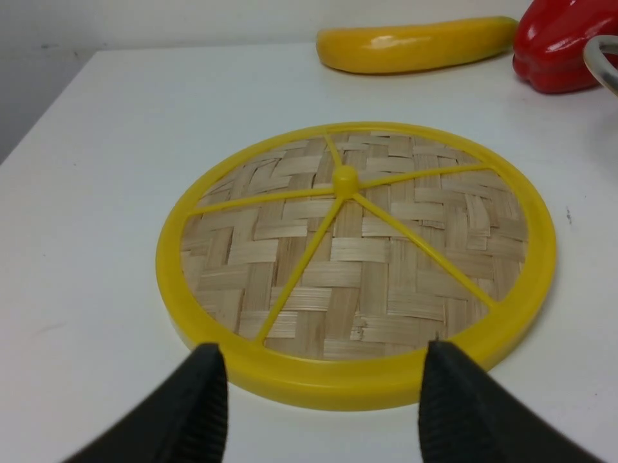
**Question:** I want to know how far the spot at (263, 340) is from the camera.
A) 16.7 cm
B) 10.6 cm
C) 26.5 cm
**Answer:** C)

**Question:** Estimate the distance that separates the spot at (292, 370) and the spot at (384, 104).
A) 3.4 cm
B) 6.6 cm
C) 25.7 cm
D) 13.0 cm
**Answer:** C)

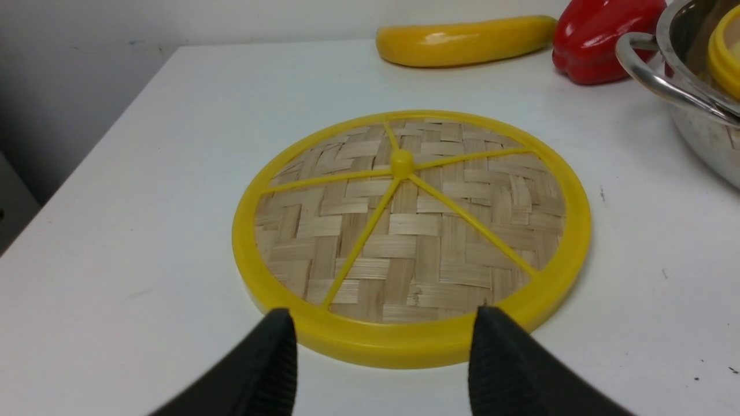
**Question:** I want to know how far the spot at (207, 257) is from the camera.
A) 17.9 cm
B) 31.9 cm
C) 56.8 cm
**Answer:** B)

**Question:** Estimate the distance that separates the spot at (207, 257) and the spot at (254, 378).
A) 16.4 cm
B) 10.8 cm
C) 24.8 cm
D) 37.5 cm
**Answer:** C)

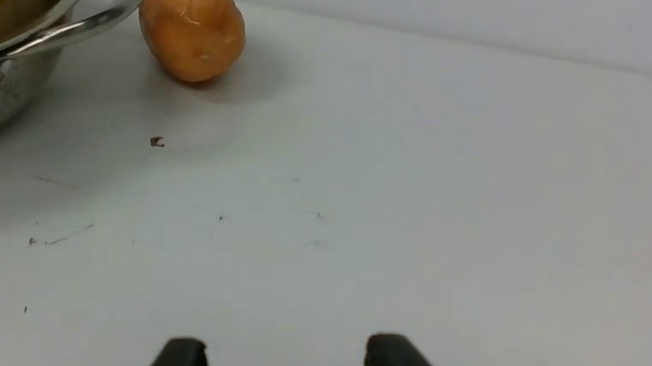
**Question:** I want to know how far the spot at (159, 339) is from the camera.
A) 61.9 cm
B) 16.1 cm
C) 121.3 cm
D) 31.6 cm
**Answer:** D)

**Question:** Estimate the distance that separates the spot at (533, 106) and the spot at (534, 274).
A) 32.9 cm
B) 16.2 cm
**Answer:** B)

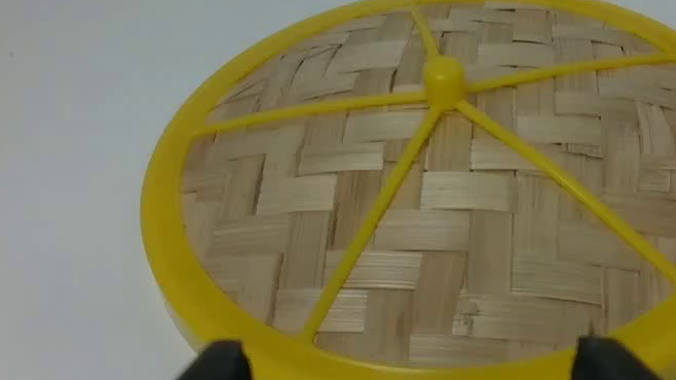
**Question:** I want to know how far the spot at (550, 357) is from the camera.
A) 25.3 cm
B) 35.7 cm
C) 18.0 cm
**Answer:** A)

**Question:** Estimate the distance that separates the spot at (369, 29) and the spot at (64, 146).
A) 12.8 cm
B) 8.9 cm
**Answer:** A)

